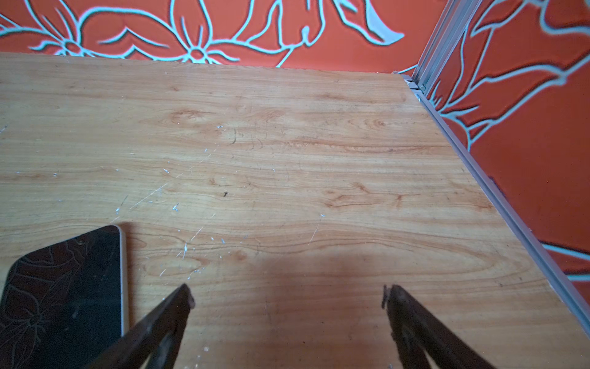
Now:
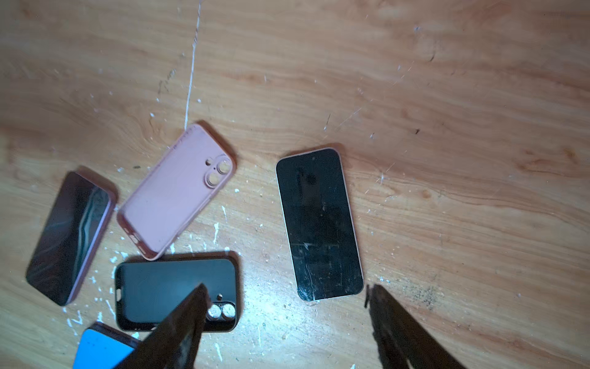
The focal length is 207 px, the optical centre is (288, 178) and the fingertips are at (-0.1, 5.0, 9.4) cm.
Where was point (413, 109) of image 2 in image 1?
[220, 177]
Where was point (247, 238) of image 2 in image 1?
out of view
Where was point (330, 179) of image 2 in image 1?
[98, 265]
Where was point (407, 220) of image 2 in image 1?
[219, 298]
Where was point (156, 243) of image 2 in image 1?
out of view
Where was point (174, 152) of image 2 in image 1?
out of view
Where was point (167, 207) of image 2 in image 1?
out of view
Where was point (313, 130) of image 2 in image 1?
[102, 214]
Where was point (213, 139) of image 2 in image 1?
out of view
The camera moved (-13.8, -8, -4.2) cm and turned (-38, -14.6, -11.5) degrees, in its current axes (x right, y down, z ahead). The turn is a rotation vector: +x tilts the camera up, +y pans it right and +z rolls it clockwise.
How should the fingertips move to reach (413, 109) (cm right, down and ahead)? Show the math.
In image 1: (220, 177)
Lens distortion: small
With the camera's turn undone = (220, 177) rotated by (38, 14.6, 11.5) degrees = (284, 7)
Parallax in x = 284 − 413 = -129 px
Pixels from centre = 284 − 288 = -4 px
Depth = (focal length × move right − pixels from centre × move ahead) / parallax = (207 × (-13.8) − (-4) × (-4.2)) / (-129) = (-2856.6 − 16.8) / (-129) = -2873.4 / (-129) = 22.3 cm
Right of the camera ≈ 13.6 cm
Down from the camera ≈ -7.0 cm
Offset = (right, down, depth) − fingertips = (13.6, -7.0, 22.3) − (-0.1, 5.0, 9.4) = (13.7, -12.0, 12.9) cm
Is that point where the fingertips would close? no
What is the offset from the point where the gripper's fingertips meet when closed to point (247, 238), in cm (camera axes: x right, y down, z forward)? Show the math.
In image 1: out of view, so can't triangulate
Depth ≈ 23.7 cm
Right of the camera ≈ -4.7 cm
Down from the camera ≈ 6.4 cm
Offset = (right, down, depth) − fingertips = (-4.7, 6.4, 23.7) − (-0.1, 5.0, 9.4) = (-4.6, 1.4, 14.3) cm
Is that point where the fingertips would close? no
